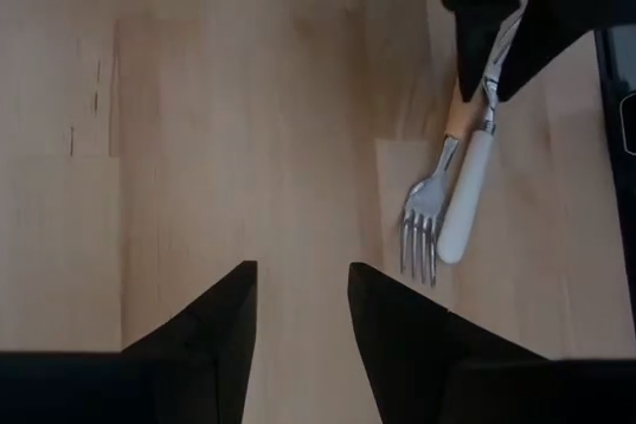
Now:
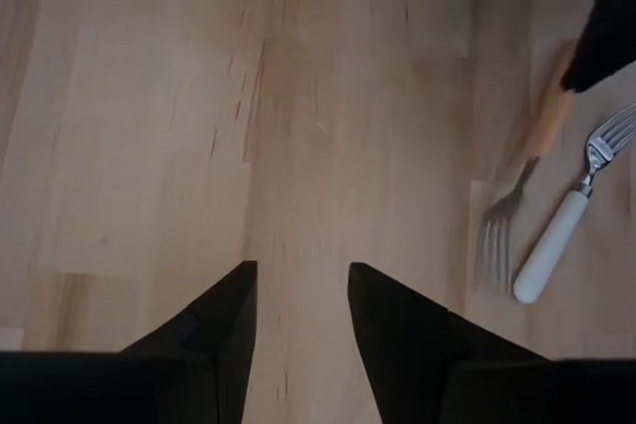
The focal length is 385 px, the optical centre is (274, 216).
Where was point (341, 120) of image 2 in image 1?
[218, 97]
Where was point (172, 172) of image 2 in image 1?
[25, 182]
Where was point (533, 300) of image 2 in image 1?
[458, 259]
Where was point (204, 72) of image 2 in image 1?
[48, 66]
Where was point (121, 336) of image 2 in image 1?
out of view
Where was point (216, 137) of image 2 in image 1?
[72, 137]
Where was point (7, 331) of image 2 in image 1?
out of view
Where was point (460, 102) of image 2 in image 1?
[352, 60]
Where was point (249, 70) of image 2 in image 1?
[102, 57]
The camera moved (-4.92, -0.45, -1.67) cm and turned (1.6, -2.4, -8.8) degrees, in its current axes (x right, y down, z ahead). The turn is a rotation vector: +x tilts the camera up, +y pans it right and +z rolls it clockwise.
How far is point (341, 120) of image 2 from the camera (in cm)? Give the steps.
Same point in image 1: (218, 97)
Lens distortion: small
With the camera's turn undone = (218, 97) rotated by (-1.6, 2.4, 8.8) degrees = (252, 103)
Parallax in x = 252 - 341 = -89 px
Pixels from centre = 252 - 274 = -22 px
Depth = (focal length × move right - pixels from centre × move ahead) / parallax = (385 × (-4.92) - (-22) × (-1.67)) / (-89) = (-1894.2 - 36.74) / (-89) = -1930.94 / (-89) = 21.7 cm
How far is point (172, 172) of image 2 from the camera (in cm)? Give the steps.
Same point in image 1: (25, 182)
Lens distortion: small
With the camera's turn undone = (25, 182) rotated by (-1.6, 2.4, 8.8) degrees = (55, 158)
Parallax in x = 55 - 172 = -117 px
Pixels from centre = 55 - 274 = -219 px
Depth = (focal length × move right - pixels from centre × move ahead) / parallax = (385 × (-4.92) - (-219) × (-1.67)) / (-117) = (-1894.2 - 365.73) / (-117) = -2259.93 / (-117) = 19.3 cm
